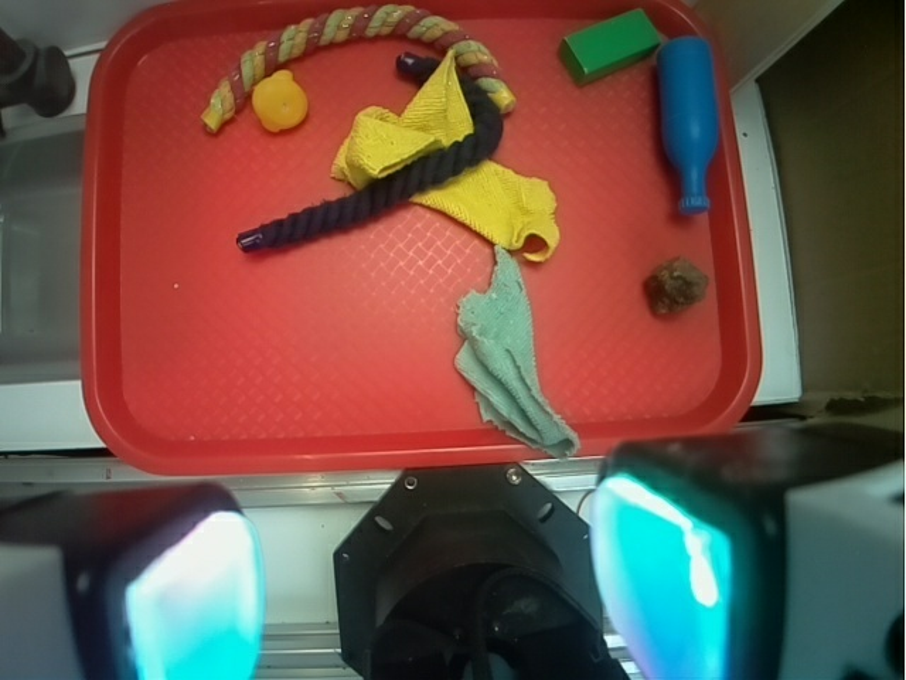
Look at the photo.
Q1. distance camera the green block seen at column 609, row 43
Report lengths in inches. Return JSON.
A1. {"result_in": 11.3}

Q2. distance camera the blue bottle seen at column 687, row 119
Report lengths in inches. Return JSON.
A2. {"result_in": 10.6}

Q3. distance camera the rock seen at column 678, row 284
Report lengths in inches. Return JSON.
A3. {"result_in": 10.3}

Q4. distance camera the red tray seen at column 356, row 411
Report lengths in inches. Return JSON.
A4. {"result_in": 10.9}

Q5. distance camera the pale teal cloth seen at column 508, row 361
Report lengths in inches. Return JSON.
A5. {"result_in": 9.9}

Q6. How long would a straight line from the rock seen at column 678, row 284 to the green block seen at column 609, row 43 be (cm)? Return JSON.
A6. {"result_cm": 16.3}

